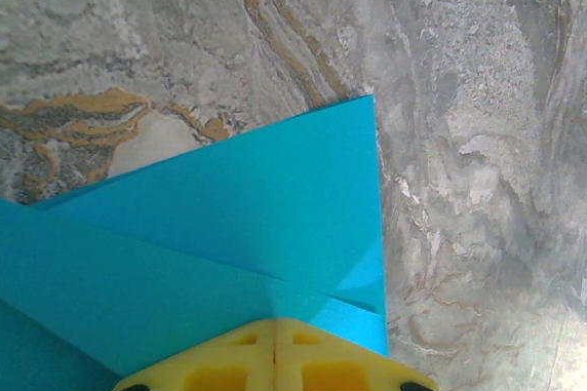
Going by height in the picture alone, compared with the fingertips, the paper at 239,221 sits higher.
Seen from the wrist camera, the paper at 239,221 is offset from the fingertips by 6 mm left.
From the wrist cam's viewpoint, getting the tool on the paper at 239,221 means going up.
